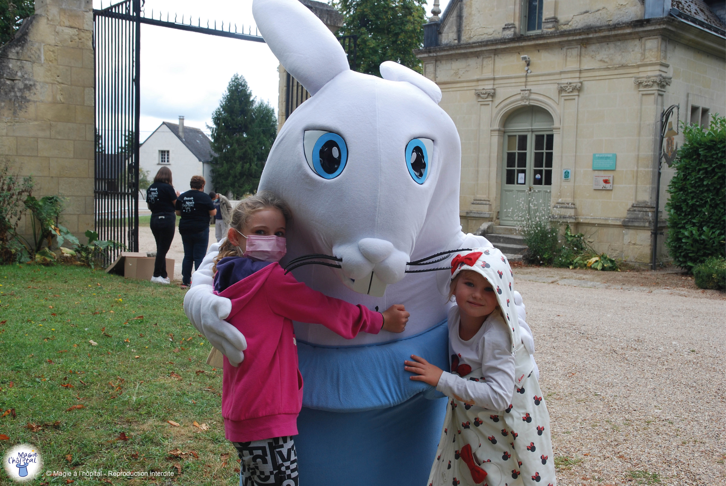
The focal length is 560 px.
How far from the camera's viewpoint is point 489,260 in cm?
198

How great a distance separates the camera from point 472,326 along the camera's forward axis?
206 cm

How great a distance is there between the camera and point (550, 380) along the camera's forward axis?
5016 mm

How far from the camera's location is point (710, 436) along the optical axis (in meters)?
3.89

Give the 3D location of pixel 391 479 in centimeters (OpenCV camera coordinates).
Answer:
(11, 92, 219)

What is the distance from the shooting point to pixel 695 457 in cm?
359

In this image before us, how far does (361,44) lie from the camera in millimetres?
19031

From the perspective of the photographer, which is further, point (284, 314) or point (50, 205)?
point (50, 205)

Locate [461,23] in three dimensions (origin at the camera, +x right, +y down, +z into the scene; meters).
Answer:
(2.50, -5.54, 14.23)

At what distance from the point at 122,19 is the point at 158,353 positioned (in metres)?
6.40

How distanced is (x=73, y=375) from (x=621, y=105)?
11602 mm

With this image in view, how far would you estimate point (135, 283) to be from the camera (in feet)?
26.7

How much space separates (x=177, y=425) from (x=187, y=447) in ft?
0.96

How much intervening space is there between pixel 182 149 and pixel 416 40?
29261 millimetres

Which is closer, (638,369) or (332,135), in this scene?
(332,135)

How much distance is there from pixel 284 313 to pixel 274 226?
30cm

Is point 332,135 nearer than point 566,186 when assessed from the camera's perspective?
Yes

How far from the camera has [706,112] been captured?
43.1 ft

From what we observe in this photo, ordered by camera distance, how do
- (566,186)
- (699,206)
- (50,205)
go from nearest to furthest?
(50,205) < (699,206) < (566,186)

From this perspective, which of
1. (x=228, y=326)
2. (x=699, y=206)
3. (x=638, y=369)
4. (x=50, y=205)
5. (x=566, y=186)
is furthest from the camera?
(x=566, y=186)

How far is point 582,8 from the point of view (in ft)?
40.8

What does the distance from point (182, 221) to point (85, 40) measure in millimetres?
3648

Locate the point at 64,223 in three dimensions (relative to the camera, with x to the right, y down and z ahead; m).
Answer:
(-4.83, -0.31, 9.09)
